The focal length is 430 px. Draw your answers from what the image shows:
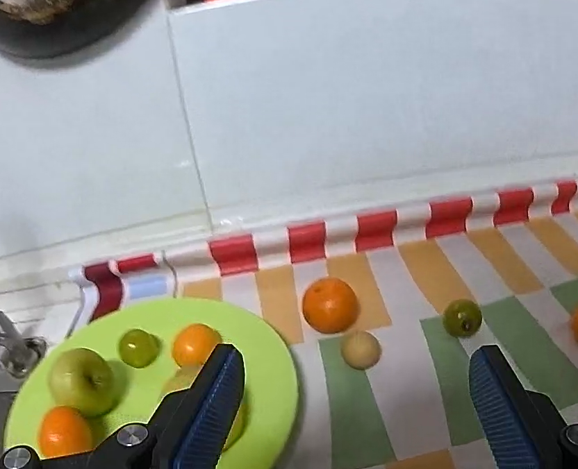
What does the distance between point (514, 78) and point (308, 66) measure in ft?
0.662

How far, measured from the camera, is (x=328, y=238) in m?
0.398

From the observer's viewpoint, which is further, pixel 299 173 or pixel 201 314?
pixel 299 173

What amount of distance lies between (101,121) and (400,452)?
35.3 centimetres

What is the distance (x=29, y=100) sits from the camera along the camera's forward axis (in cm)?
33.4

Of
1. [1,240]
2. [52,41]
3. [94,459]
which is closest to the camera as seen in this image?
[94,459]

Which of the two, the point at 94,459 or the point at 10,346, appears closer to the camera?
the point at 94,459

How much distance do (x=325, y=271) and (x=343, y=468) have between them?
0.201 metres

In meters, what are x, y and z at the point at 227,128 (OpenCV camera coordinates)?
(-0.056, -0.093, 0.366)

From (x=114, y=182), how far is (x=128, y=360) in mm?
170

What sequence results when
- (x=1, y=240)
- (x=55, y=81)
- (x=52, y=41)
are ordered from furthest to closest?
(x=1, y=240), (x=55, y=81), (x=52, y=41)

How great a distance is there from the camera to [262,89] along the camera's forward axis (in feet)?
1.153

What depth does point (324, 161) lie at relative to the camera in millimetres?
387

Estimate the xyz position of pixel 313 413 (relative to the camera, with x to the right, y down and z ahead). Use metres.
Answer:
(0.013, 0.112, 0.250)

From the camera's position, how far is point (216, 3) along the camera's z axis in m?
0.314

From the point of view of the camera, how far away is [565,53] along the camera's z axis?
0.340 meters

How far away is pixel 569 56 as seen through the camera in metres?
0.341

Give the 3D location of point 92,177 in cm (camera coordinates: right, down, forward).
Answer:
(-19.0, -5.4, 37.7)

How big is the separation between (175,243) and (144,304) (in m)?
0.068

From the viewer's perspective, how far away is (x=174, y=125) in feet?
1.184

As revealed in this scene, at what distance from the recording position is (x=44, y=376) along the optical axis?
0.286m

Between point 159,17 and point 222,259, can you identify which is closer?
point 159,17

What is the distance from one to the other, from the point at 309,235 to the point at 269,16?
19.7cm
